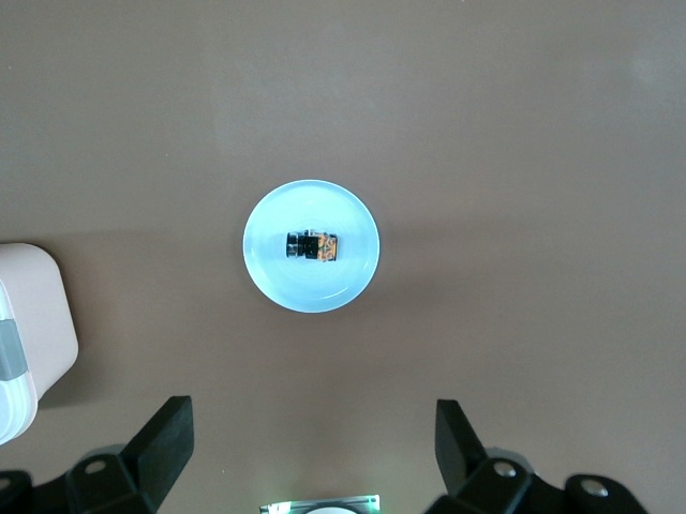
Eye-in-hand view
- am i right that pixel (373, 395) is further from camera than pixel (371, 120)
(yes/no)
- Yes.
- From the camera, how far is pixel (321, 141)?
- 21.7 inches.
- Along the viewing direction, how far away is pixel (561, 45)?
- 21.0 inches.
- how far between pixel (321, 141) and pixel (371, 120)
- 2.8 inches.
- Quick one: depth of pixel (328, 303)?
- 23.3 inches.
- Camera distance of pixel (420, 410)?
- 25.5 inches.
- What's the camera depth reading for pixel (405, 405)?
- 25.4 inches.
